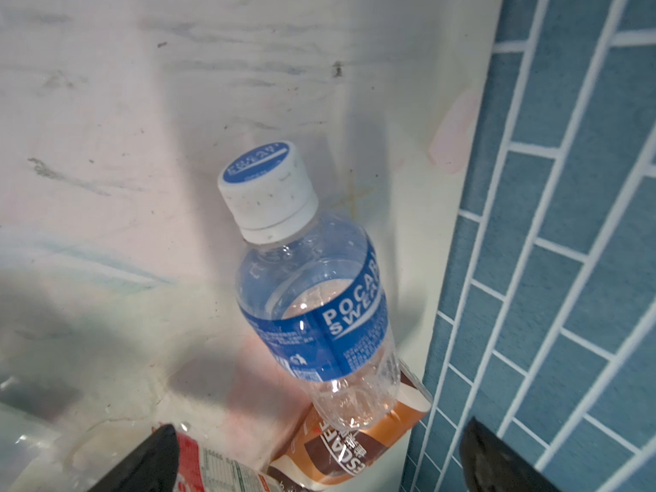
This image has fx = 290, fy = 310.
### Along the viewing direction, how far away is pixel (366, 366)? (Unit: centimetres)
12.8 centimetres.

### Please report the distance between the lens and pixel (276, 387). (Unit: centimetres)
20.1 centimetres.

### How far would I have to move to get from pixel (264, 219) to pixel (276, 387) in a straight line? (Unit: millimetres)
149 millimetres.

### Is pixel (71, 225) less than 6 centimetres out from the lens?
No.

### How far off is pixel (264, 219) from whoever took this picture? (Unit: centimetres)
9.5 centimetres.

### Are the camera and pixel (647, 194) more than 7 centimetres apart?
Yes.

